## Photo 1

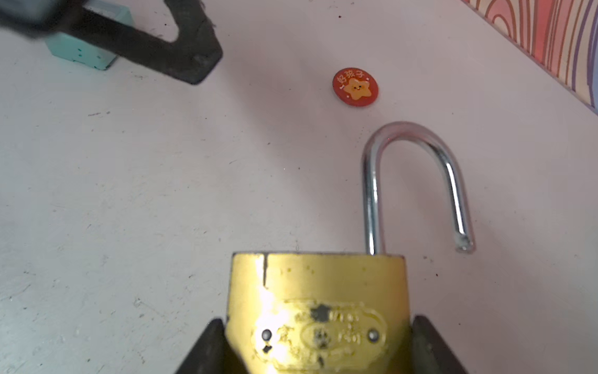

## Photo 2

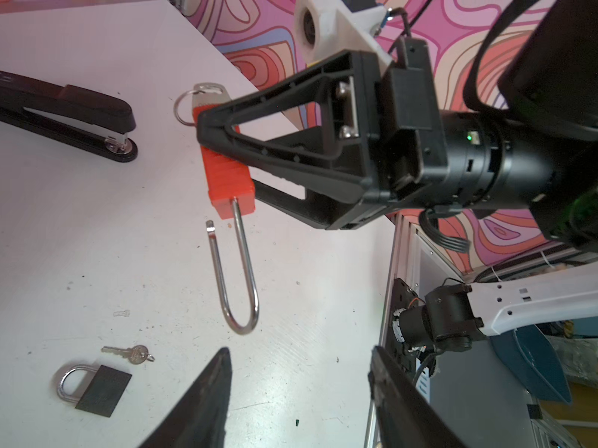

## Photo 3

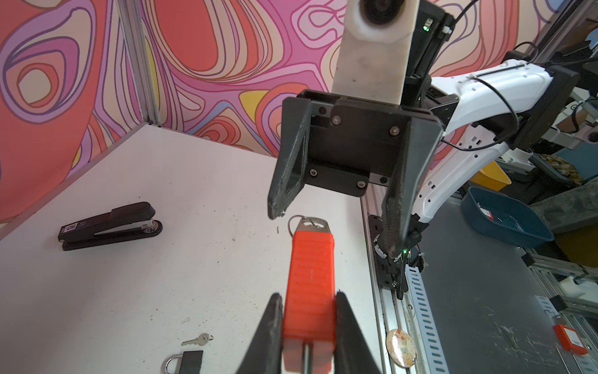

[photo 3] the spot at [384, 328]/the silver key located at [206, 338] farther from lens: The spot at [384, 328]
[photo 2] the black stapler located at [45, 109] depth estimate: 11 inches
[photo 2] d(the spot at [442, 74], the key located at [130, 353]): 25 inches
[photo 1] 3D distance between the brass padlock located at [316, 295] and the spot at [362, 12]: 17 inches
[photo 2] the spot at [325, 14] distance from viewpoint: 6 inches
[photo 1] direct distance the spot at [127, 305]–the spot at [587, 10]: 22 inches
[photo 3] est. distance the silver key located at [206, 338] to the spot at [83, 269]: 10 inches
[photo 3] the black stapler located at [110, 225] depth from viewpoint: 17 inches
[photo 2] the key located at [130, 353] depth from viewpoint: 10 inches
